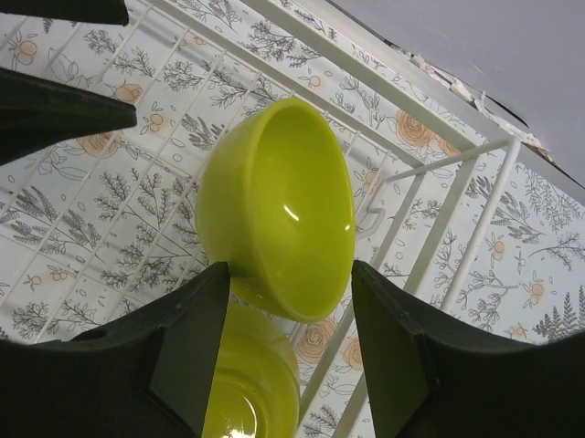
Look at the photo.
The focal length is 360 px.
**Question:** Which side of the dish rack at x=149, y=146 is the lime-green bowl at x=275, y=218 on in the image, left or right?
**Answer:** Right

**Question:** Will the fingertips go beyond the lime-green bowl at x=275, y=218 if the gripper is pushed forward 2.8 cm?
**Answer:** No

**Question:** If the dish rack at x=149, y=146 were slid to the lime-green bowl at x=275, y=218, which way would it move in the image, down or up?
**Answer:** Down

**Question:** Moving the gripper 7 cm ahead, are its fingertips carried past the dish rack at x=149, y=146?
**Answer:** No

